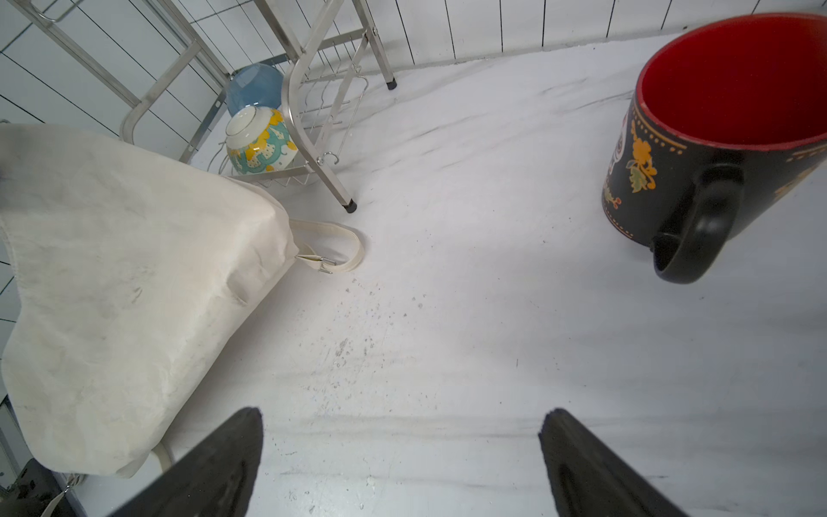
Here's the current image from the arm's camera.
<question>From the camera, how far is the black mug?</question>
<answer>From where the picture was taken, the black mug is about 199 millimetres away.</answer>
<question>What forward advance puts the fingertips level with the strap seen at [323, 264]?</question>
<answer>The strap seen at [323, 264] lies ahead of the gripper tips, along the gripper axis, by 258 millimetres.</answer>
<question>For the strap seen at [323, 264], what's the left/right correction for the gripper?</question>
<answer>The sideways correction needed to align the end effector with the strap seen at [323, 264] is 101 millimetres to the left.</answer>
